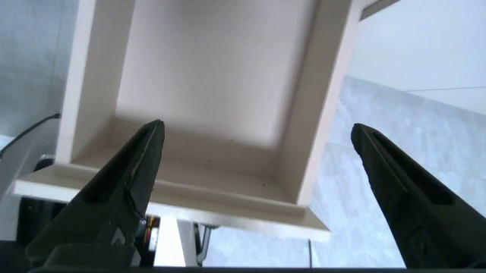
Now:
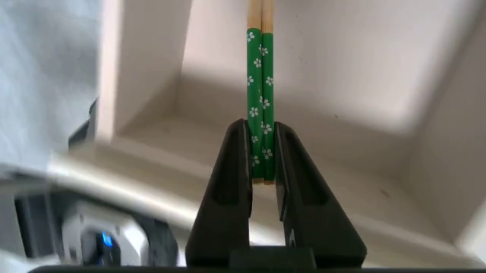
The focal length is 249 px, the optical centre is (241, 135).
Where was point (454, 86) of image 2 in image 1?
[291, 118]
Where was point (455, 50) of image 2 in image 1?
[290, 98]
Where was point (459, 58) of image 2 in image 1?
[292, 103]
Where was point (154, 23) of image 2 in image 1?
[99, 81]
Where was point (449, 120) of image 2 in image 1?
[290, 137]
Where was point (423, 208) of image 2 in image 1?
[282, 189]
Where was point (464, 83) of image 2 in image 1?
[294, 116]
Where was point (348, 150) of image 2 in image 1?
[242, 162]
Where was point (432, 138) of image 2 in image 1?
[285, 148]
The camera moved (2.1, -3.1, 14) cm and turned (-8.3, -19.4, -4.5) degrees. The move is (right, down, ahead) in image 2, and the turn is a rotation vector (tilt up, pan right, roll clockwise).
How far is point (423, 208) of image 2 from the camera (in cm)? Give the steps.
Same point in image 1: (282, 189)
Lens distortion: small
With the camera's turn undone = (282, 189) rotated by (8.3, 19.4, 4.5) degrees = (372, 163)
Shift in x = 372 - 423 = -51 px
Pixels from centre = 372 - 241 = 131 px
Depth = (focal length * move right - pixels from centre * move ahead) / shift = (249 * 2.1 - 131 * 14) / (-51) = (522.9 - 1834) / (-51) = -1311.1 / (-51) = 25.7 cm
